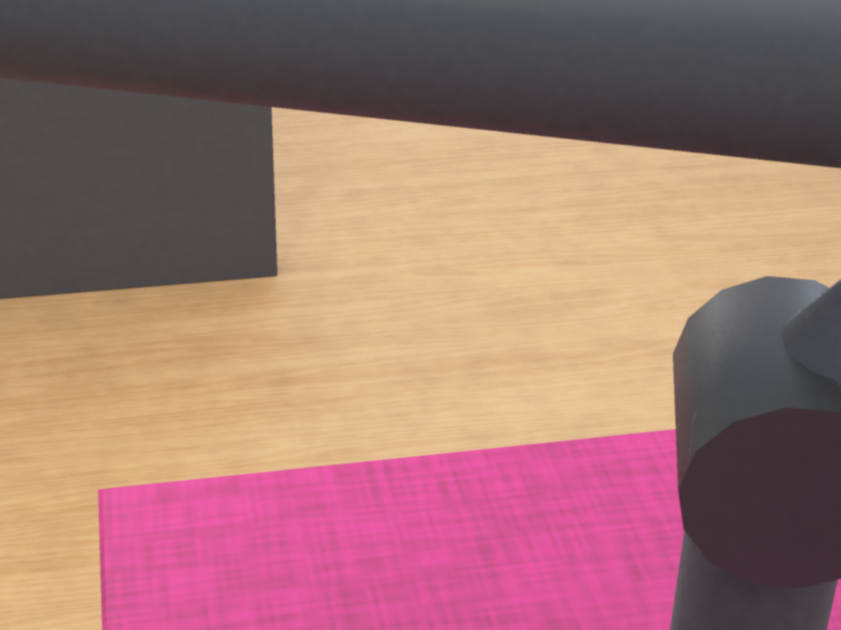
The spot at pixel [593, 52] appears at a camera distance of 1.2 ft.
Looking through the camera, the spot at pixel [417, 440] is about 7.0 ft away.
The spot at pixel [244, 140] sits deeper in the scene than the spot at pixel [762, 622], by 6.5 ft.
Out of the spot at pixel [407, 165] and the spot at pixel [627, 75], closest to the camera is the spot at pixel [627, 75].
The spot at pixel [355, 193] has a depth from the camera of 9.1 ft.
